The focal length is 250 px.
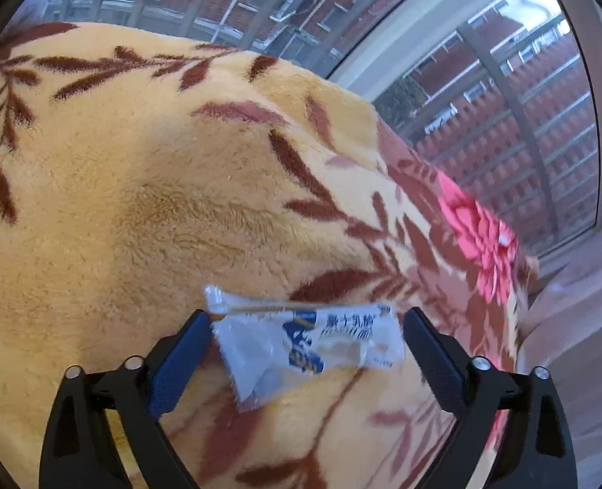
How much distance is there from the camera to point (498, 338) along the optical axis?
0.32 meters

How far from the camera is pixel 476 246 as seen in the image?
356 mm

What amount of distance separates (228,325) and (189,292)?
0.03m

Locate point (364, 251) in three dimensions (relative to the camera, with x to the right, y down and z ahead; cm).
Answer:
(4.9, 0.6, 19.1)

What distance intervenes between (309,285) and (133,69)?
225mm

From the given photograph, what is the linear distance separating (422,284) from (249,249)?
17.9cm

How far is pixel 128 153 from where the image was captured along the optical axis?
11.5cm

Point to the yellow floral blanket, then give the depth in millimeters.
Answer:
[124,192], 107 millimeters

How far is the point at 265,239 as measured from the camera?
14.6 centimetres

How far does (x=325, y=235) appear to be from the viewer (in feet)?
0.57

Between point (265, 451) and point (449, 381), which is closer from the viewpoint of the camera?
point (449, 381)

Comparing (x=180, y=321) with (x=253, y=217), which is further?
(x=253, y=217)

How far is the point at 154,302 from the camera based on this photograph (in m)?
0.10

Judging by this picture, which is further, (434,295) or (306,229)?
(434,295)

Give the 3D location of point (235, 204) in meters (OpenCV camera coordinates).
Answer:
(-0.039, -0.023, 0.144)

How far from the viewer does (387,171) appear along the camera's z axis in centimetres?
26.7

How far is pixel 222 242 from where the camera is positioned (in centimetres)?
13.1
